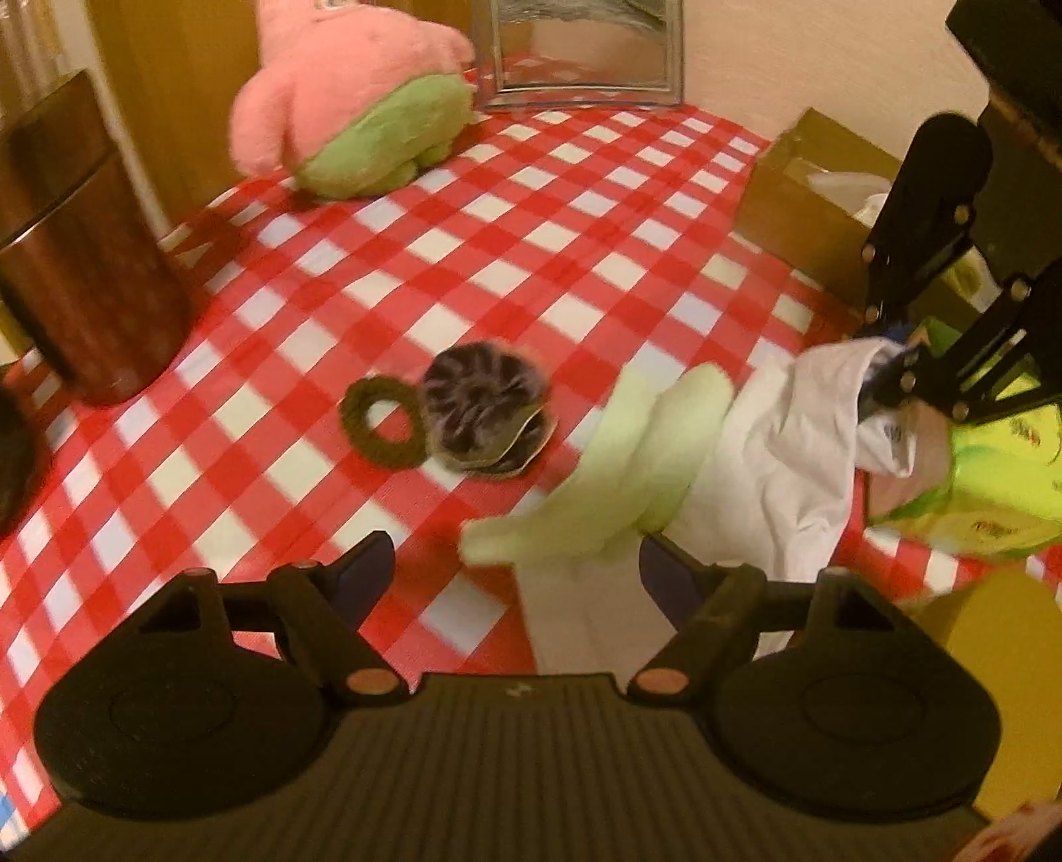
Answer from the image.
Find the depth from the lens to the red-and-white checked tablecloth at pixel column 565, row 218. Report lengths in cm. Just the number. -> 32.4
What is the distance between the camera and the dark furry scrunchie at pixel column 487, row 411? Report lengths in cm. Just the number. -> 21.4
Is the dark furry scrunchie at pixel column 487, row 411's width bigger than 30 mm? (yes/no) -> yes
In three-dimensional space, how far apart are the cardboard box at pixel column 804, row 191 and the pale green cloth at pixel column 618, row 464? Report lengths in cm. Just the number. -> 22.8
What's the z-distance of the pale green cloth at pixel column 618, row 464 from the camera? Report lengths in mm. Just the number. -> 225
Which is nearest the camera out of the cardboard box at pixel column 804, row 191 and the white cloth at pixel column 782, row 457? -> white cloth
